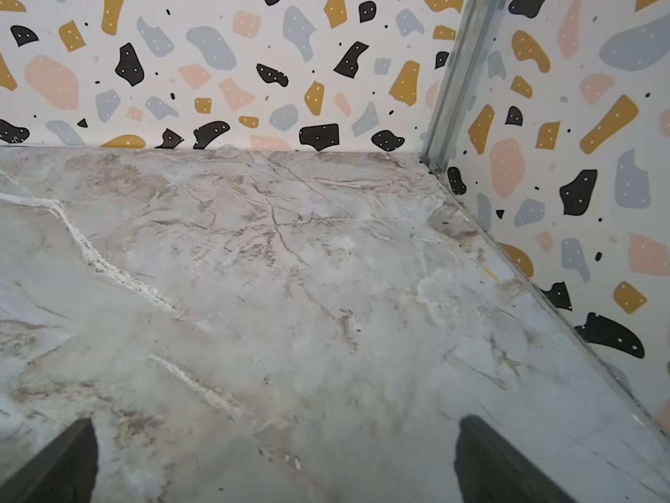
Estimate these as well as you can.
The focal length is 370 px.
Query: How far is point (665, 187) from where the picture was taken (inches)? Number only.
Result: 12.1
Query: How far are point (68, 84) and point (312, 73) from each other (inches)? Number only.
Result: 11.5
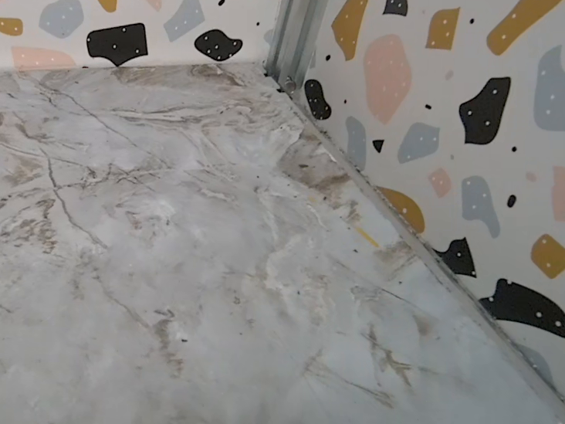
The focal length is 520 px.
Query: How far is point (128, 242) from where the picture was taken (inches)? Number only.
Result: 10.9
Query: How far are point (407, 70) and point (204, 34) from each other (inches)? Number only.
Result: 7.0
